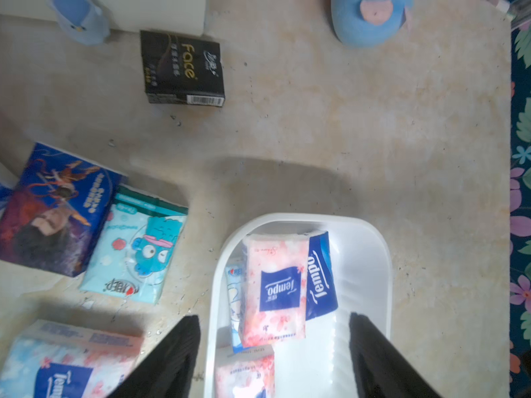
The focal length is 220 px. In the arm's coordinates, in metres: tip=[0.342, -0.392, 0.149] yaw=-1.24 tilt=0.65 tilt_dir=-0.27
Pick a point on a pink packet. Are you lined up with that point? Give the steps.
Pink packet: pixel (273, 286)
Where the gripper would land if lowered vertically: (242, 281)
Gap right in the image ~ 0.023 m
Gap up in the image ~ -0.006 m
Image right, in the arm's axes = (cos(yaw), sin(yaw)) = (cos(-1.24), sin(-1.24)) = (0.325, -0.946)
Image up, in the arm's axes = (-sin(yaw), cos(yaw)) = (0.946, 0.325)
Move = gap right * image right + gap up * image up = 0.023 * (0.325, -0.946) + (-0.006) * (0.946, 0.325) = (0.002, -0.024) m
New position = tip + move = (0.342, -0.392) + (0.002, -0.024) = (0.344, -0.416) m
Length of the move = sqrt(0.002**2 + (-0.024)**2) = 0.024 m
Lined up (within 0.02 m)? 0.024 >= 0.02, so no
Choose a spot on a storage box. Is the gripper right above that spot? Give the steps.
Storage box: pixel (381, 247)
Where the gripper would land if lowered vertically: (242, 281)
Gap right in the image ~ 0.129 m
Gap up in the image ~ 0.014 m
Image right, in the arm's axes = (cos(yaw), sin(yaw)) = (cos(-1.24), sin(-1.24)) = (0.325, -0.946)
Image up, in the arm's axes = (-sin(yaw), cos(yaw)) = (0.946, 0.325)
Move = gap right * image right + gap up * image up = 0.129 * (0.325, -0.946) + 0.014 * (0.946, 0.325) = (0.055, -0.117) m
New position = tip + move = (0.342, -0.392) + (0.055, -0.117) = (0.397, -0.509) m
Length of the move = sqrt(0.055**2 + (-0.117)**2) = 0.129 m
Lined up (within 0.02 m)? 0.129 >= 0.02, so no
